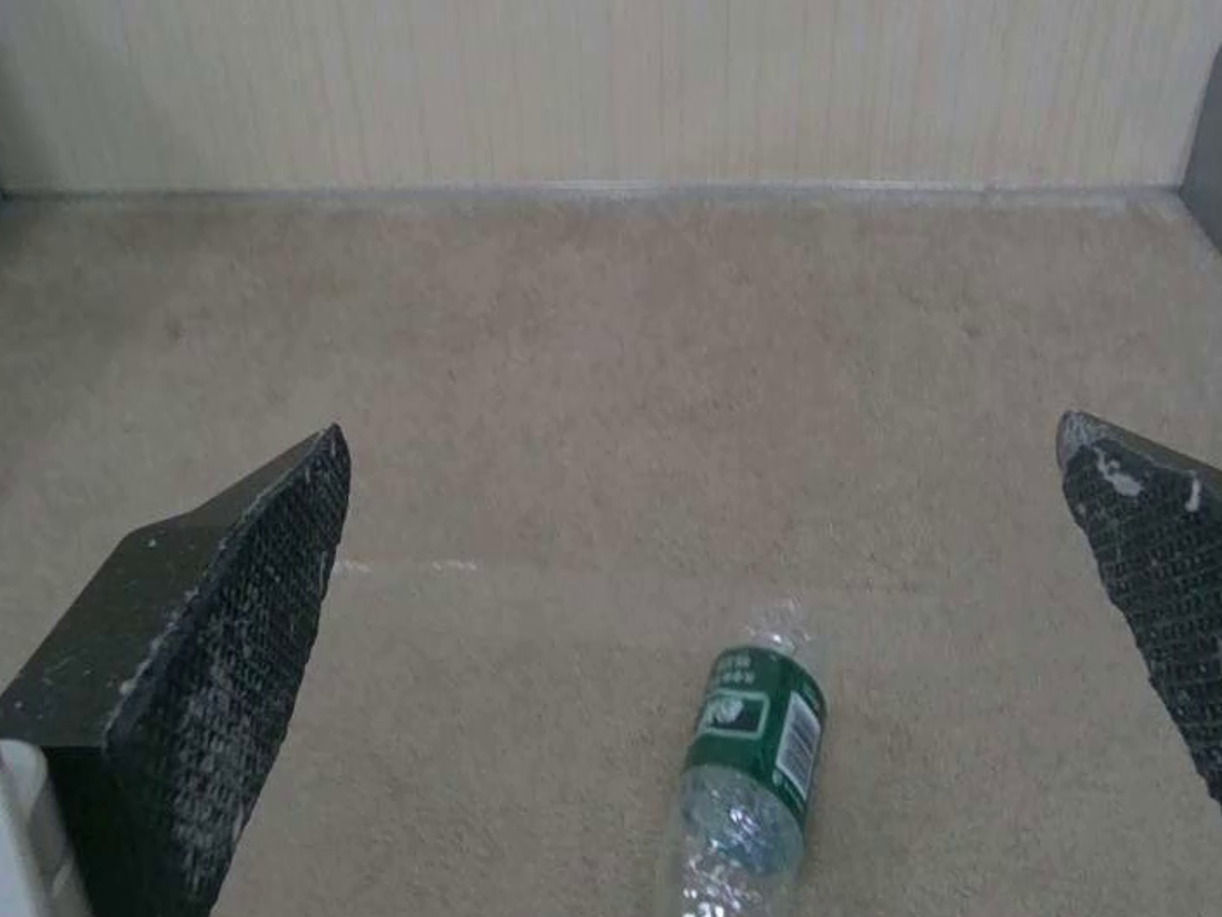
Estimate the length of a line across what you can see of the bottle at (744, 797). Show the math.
Actual span ≈ 5.5 cm
Edges: (679, 785), (807, 810)
Span in pixels = √((807 − 679)² + (810 − 785)²) = 130 px
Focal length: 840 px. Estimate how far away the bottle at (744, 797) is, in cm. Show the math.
Depth = focal length × actual span / span in pixels = 840 × 5.5 / 130 = 35.5 cm
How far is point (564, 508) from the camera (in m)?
0.502
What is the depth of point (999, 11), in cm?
68.3
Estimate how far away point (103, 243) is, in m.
0.747
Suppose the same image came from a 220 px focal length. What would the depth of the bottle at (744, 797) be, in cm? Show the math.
Depth = focal length × actual span / span in pixels = 220 × 5.5 / 130 = 9.3 cm
